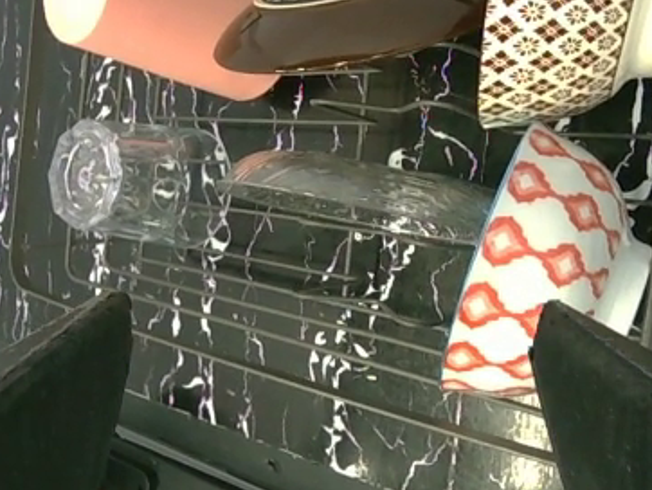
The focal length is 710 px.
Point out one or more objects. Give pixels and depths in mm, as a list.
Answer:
- small patterned bowl [543, 262]: 237 mm

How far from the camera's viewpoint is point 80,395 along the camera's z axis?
0.122 meters

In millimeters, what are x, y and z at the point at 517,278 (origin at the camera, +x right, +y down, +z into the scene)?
(65, 11, 238)

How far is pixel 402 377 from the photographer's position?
1.368 feet

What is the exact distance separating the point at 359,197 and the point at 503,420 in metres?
0.174

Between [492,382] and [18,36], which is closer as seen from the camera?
[492,382]

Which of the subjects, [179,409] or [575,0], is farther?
[179,409]

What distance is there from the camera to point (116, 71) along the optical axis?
0.593m

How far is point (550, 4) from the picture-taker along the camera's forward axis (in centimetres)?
23.5

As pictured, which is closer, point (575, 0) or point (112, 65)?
point (575, 0)

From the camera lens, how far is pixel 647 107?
0.332 meters

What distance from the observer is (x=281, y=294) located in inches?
18.74

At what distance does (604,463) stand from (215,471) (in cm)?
45.3

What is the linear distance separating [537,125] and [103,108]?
0.440 metres

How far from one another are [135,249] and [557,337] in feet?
1.582

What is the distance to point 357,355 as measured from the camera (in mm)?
437

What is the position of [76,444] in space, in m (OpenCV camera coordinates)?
(-0.042, 0.034, 0.120)

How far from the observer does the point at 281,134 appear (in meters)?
0.476
